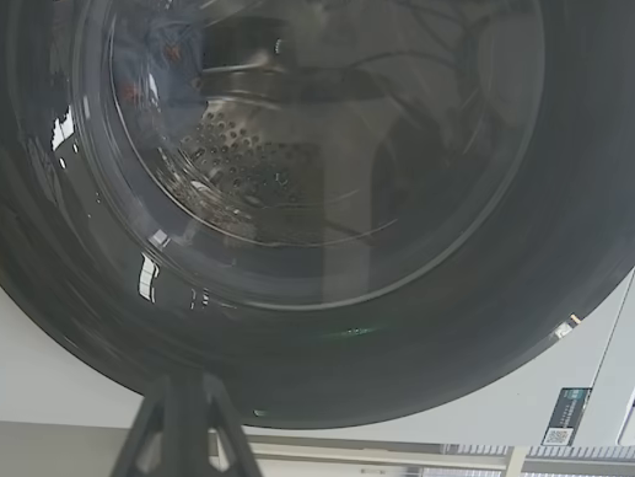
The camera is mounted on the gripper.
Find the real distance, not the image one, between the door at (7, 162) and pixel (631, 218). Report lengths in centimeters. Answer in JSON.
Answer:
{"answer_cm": 38.6}
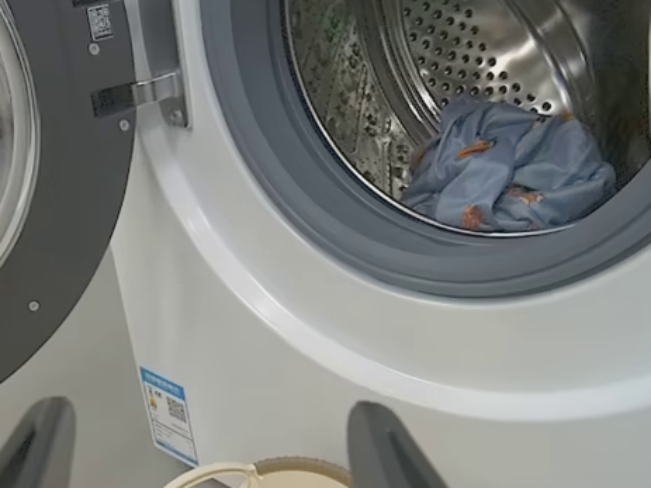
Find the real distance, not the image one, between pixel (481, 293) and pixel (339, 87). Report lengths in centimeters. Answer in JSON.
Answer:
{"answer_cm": 34.3}
